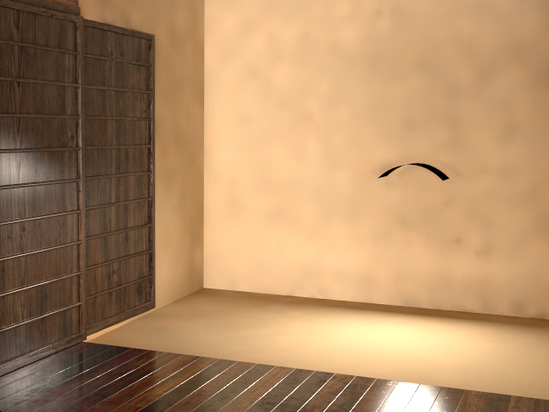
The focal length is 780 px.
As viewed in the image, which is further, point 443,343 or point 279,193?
point 279,193

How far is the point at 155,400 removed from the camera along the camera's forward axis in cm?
386

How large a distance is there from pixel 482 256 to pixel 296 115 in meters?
1.81

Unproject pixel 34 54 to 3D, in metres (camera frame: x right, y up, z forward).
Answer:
(-1.34, 0.84, 4.37)

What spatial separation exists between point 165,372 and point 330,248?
223 cm

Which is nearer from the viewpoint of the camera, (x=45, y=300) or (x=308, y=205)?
(x=45, y=300)

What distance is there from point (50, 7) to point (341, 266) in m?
2.97

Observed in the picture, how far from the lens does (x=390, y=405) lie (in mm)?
3805

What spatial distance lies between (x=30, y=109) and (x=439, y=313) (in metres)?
3.25

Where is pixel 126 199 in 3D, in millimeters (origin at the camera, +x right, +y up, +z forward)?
(-1022, 46, 5404)

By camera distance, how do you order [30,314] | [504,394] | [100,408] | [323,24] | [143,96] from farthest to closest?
1. [323,24]
2. [143,96]
3. [30,314]
4. [504,394]
5. [100,408]

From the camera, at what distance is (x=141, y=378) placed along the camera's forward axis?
4.20m

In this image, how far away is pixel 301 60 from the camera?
20.1ft

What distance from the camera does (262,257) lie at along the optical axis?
6403mm

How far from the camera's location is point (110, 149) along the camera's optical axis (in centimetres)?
519

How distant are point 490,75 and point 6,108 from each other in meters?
3.35

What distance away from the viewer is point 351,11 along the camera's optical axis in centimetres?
594

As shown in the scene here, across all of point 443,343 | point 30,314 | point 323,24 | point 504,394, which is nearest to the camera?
point 504,394

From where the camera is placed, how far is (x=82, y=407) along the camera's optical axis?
3.77 m

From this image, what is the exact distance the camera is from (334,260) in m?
6.18

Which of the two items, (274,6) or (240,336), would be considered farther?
(274,6)

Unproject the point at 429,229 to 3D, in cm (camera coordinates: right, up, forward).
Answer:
(118, -18, 588)

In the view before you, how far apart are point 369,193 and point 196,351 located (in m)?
1.96
